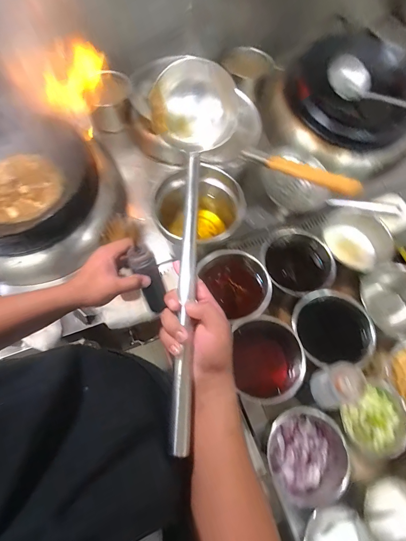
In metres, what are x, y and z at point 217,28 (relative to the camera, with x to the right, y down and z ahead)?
(0.060, -0.975, 1.249)

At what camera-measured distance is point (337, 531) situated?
562 millimetres

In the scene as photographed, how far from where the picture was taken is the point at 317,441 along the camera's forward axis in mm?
653

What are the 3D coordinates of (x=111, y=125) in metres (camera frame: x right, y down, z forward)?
(-0.336, -0.534, 1.145)

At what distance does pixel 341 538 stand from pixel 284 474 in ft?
0.44

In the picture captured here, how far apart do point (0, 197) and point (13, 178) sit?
0.07m

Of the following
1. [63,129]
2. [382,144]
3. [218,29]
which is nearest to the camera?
[63,129]

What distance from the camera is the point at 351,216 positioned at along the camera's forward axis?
785 millimetres

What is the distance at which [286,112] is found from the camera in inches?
44.08

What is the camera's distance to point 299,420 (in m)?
0.65

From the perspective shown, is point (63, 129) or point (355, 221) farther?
point (63, 129)

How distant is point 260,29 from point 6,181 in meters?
1.23

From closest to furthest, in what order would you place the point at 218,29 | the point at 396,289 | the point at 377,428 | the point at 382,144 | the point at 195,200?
the point at 195,200 < the point at 377,428 < the point at 396,289 < the point at 382,144 < the point at 218,29

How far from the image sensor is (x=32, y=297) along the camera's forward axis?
1.531 feet

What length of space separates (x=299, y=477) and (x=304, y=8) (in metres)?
1.72

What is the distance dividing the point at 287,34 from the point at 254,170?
0.89 meters

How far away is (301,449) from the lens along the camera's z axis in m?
0.62

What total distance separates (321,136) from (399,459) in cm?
96.9

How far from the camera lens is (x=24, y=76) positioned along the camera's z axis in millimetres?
898

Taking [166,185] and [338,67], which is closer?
[166,185]

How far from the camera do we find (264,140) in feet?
3.07

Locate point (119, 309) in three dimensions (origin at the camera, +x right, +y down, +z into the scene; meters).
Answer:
(-0.207, 0.098, 0.762)

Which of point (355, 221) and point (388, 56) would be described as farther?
point (388, 56)
